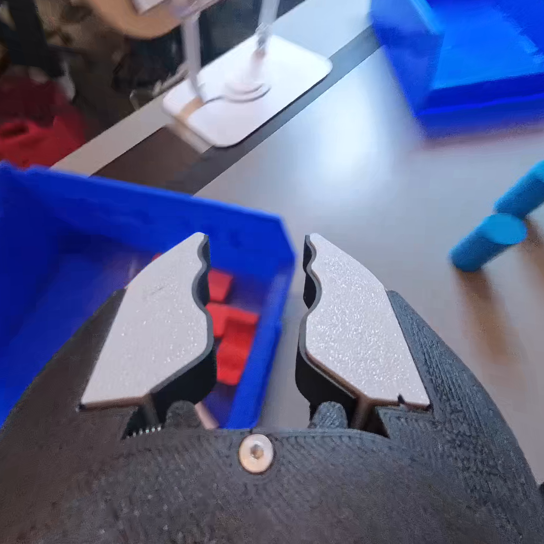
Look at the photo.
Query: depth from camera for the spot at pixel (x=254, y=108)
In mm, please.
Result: 401 millimetres
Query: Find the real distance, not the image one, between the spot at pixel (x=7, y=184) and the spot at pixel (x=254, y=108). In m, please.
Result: 0.310 metres
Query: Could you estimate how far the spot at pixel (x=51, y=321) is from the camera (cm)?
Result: 30.2 centimetres
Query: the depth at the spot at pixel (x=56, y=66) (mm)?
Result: 1475 millimetres
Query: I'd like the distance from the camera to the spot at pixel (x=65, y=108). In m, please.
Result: 1.301 metres
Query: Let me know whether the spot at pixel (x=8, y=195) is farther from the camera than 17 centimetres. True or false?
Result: true
